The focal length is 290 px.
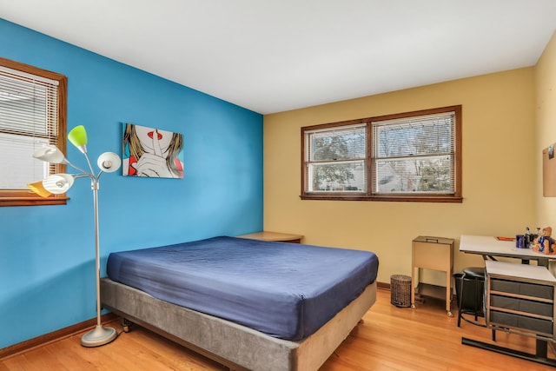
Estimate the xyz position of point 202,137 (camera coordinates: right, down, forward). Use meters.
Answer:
(-1.03, -0.65, 3.96)

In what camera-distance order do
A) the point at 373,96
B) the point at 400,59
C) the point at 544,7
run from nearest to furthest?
the point at 544,7
the point at 400,59
the point at 373,96

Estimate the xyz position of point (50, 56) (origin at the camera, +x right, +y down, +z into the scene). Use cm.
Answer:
(-199, -113, 255)

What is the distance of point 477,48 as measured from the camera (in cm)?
272

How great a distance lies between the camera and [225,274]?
7.02 feet

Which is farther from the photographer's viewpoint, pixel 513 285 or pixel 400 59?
pixel 400 59

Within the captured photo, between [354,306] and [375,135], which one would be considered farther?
[375,135]

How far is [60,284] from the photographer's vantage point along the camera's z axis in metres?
2.57

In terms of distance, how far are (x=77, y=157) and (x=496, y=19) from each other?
375 cm

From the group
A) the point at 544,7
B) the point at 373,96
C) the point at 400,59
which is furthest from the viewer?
the point at 373,96

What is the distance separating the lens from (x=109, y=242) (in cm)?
290

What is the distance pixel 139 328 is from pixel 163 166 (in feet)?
5.64

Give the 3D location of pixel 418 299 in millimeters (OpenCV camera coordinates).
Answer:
(1651, 1339, 3414)

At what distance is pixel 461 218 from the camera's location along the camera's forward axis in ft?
11.2

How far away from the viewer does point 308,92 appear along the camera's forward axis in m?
3.95

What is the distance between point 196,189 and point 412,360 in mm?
2960

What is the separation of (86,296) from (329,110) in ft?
12.4

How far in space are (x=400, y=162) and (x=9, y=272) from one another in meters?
4.18

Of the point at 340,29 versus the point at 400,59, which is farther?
the point at 400,59

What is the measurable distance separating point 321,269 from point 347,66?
2146mm

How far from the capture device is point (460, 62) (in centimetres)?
300

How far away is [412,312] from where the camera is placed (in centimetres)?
314

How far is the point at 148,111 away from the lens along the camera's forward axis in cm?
331
